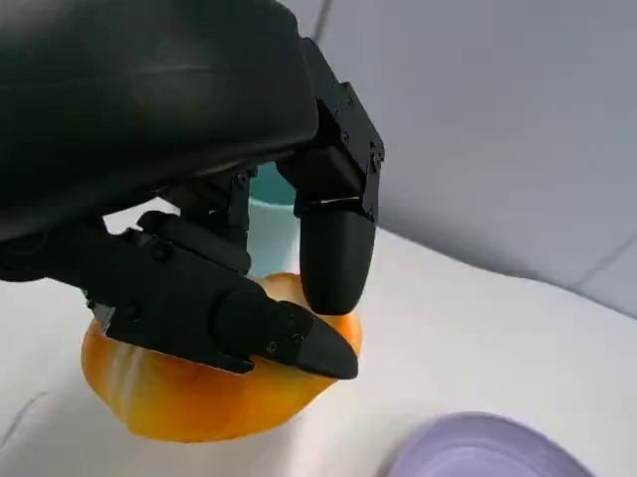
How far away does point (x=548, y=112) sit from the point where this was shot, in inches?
about 14.5 inches

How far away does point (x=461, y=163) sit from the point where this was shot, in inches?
about 16.4 inches

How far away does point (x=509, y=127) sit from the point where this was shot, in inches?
about 15.1 inches

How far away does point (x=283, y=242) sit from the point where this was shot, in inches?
about 11.3 inches

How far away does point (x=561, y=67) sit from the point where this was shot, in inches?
about 13.5 inches

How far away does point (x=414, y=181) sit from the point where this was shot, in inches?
about 17.3 inches

